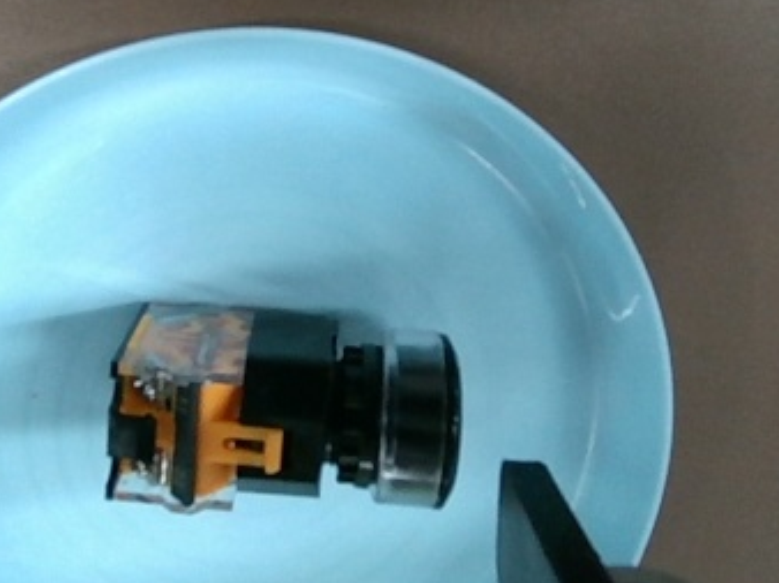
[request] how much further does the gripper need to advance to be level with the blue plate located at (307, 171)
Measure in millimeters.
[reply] About 29 mm, forward only.
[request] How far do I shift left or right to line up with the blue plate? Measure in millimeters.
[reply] Maybe 14 mm to the right.
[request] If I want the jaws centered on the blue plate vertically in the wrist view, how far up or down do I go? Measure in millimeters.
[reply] 60 mm up relative to the gripper axis.
